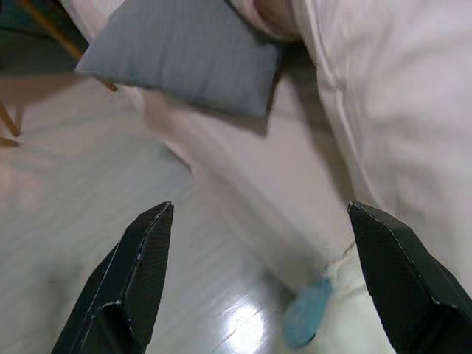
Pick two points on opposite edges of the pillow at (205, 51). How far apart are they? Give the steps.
Actual size ~ 22.7 cm
Endpoints: (107, 24), (275, 71)
Size in the image = sqrt((275 - 107)**2 + (71 - 24)**2) = 174 px
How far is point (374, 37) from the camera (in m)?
0.190
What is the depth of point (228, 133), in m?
0.362
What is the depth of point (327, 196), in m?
0.317
